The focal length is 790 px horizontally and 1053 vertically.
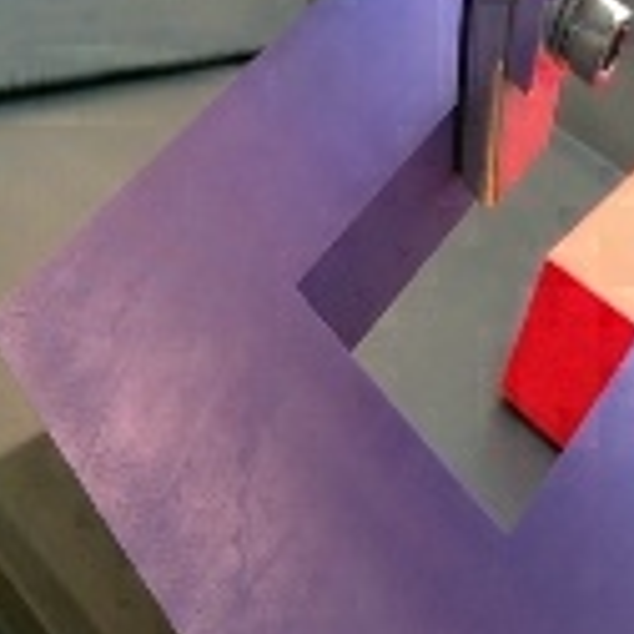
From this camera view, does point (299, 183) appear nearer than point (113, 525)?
No

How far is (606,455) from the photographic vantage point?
145mm

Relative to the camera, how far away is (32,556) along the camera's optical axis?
7.70 inches

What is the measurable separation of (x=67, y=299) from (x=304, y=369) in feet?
0.17

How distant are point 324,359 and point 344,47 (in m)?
0.07

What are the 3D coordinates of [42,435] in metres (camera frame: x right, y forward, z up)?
(-0.076, 0.229, -0.025)

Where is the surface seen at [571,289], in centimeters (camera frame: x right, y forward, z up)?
(9.5, 28.8, 0.8)

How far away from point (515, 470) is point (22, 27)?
0.853 feet

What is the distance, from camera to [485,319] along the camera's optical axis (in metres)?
0.36

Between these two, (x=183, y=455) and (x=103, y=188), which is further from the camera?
(x=103, y=188)

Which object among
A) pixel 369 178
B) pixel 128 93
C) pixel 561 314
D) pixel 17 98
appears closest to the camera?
pixel 369 178

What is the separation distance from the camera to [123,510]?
0.489ft

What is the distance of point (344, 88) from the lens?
18.5cm

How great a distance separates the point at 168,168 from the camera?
0.590ft

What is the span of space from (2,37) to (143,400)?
245 mm

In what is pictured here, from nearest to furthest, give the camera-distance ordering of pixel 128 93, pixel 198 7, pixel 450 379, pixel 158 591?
pixel 158 591 → pixel 450 379 → pixel 128 93 → pixel 198 7

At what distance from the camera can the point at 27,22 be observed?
1.188ft

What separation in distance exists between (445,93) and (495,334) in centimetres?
18.2

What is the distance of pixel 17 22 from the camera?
1.177 feet

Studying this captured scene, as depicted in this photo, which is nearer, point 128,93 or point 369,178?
point 369,178

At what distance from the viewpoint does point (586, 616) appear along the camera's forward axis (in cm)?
13.4

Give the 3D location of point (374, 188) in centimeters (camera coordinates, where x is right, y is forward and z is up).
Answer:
(1.3, 17.3, 2.1)

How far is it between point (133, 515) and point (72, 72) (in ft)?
0.88
